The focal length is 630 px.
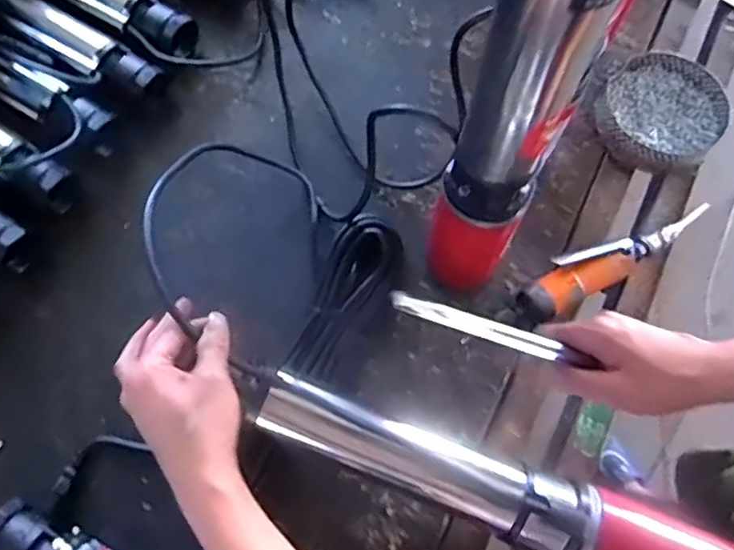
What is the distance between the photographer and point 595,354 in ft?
1.572

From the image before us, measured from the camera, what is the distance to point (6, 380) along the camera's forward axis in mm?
663

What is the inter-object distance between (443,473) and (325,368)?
0.493 ft

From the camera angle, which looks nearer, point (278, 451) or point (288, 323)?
point (278, 451)

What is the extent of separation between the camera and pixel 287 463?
60.1cm

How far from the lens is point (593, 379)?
1.549 ft

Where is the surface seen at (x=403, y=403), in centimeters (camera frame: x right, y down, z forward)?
(3.5, 12.8, 63.8)

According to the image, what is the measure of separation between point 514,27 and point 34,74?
0.562m

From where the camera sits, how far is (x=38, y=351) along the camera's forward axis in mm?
675

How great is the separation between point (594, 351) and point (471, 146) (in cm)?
18.0

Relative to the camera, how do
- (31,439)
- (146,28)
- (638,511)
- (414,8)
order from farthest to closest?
(414,8) > (146,28) > (31,439) > (638,511)

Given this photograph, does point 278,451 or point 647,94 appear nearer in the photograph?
point 278,451

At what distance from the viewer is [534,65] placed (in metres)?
0.389

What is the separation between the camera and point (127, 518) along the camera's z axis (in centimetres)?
59.3

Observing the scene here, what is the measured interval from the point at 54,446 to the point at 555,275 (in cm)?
53.1

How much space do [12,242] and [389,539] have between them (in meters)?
0.479

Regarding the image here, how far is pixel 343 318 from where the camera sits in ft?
2.108

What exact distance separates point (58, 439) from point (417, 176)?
47.0cm

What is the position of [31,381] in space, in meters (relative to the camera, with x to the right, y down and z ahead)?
(-0.356, 0.112, 0.664)

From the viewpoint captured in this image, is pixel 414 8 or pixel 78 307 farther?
pixel 414 8

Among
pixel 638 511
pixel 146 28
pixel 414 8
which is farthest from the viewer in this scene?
pixel 414 8

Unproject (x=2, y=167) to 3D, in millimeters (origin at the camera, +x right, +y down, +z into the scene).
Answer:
(-377, -111, 632)

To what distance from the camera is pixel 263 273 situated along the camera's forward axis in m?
0.692
